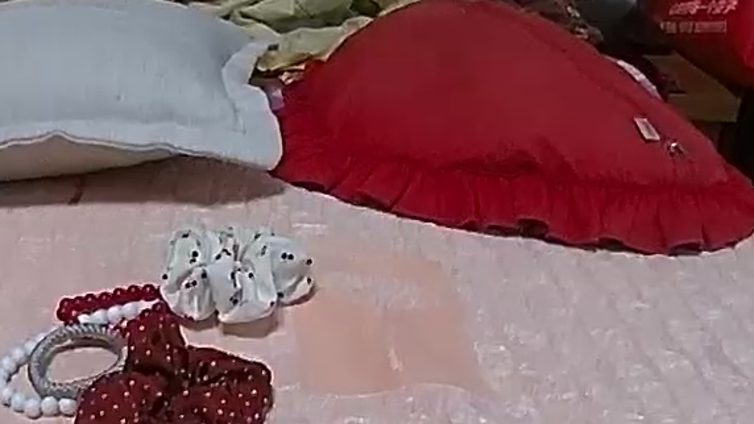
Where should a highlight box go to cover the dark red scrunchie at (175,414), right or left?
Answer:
left
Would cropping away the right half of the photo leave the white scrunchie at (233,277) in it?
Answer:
yes
